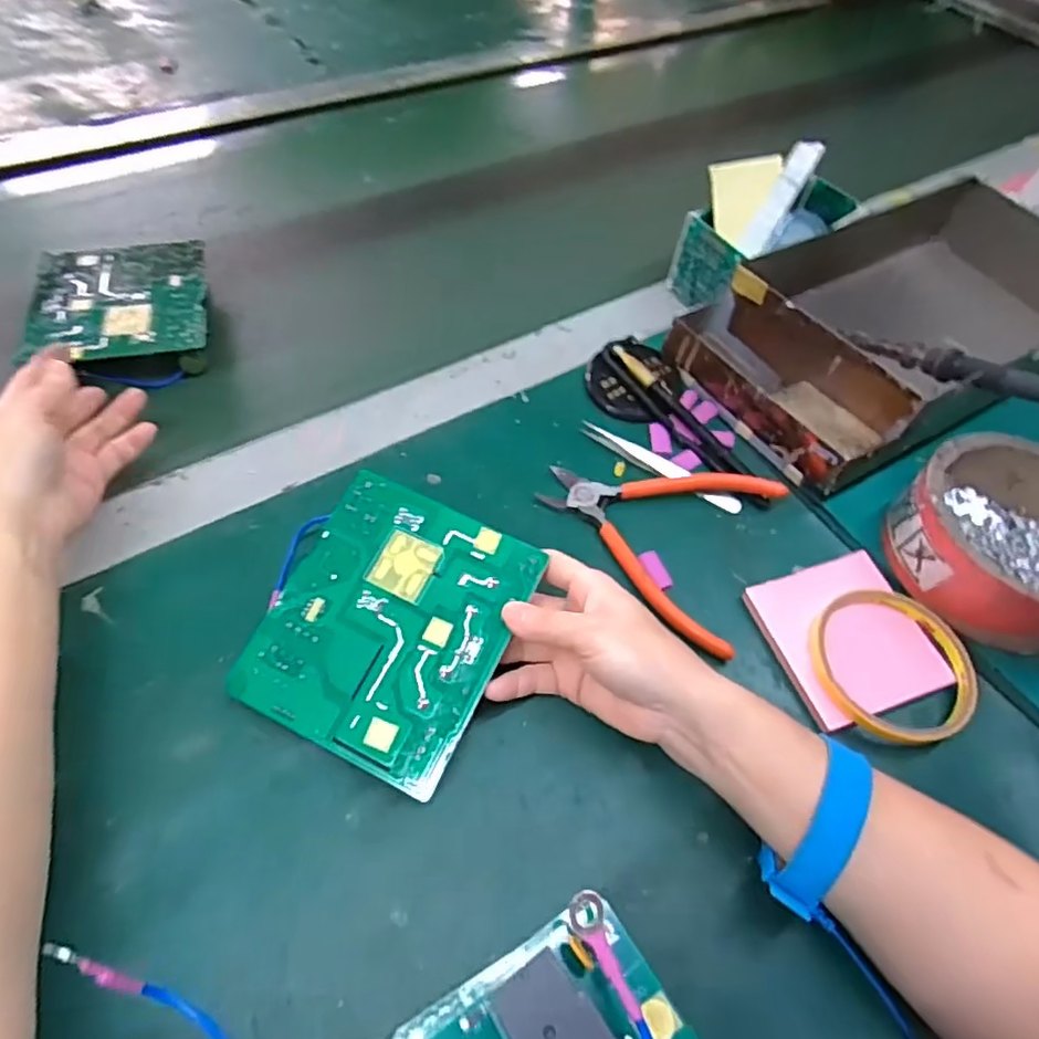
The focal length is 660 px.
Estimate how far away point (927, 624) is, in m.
0.352
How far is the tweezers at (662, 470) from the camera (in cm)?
43.3
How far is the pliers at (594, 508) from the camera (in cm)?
40.5
